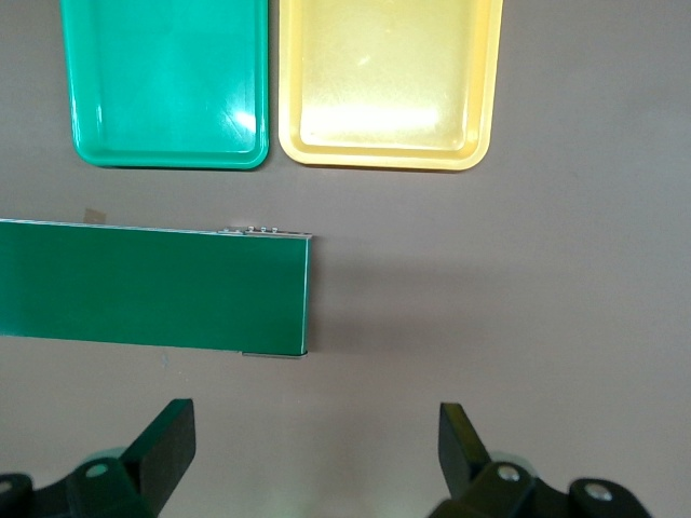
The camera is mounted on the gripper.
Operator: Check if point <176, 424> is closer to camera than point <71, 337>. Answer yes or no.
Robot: Yes.
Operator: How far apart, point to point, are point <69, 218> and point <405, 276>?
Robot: 47 cm.
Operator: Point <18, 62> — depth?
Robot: 54 cm.
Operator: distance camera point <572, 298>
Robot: 58 cm.
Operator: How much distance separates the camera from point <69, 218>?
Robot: 58 cm.
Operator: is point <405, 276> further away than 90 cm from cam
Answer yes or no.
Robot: No.
